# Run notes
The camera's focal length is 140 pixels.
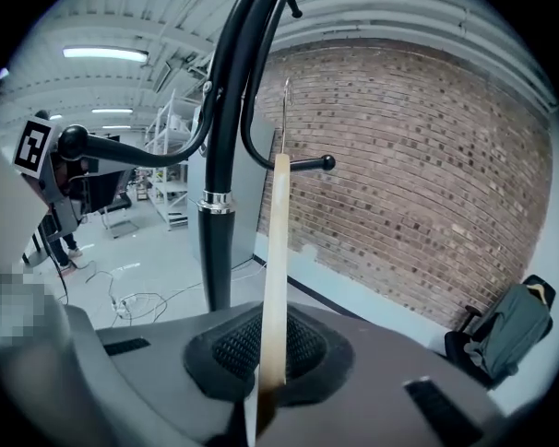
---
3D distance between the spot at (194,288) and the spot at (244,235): 28 inches.
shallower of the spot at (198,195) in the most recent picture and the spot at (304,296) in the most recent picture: The spot at (198,195) in the most recent picture.
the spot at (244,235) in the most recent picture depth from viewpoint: 56 inches.
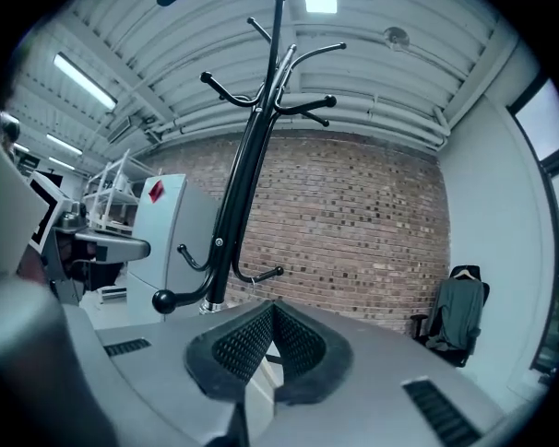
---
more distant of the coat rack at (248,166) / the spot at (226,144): The spot at (226,144).
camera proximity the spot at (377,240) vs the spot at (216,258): The spot at (216,258).
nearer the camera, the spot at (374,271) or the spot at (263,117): The spot at (263,117).
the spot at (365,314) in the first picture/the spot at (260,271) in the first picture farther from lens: The spot at (260,271) in the first picture.
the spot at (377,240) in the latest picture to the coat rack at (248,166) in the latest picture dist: 55 inches.
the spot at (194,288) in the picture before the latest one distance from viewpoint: 42 inches.
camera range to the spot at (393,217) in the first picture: 33 inches.
